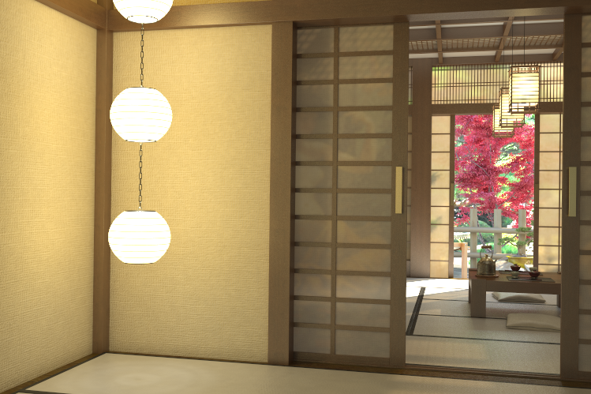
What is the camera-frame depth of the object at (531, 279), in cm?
650.8
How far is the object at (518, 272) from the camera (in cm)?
706.6
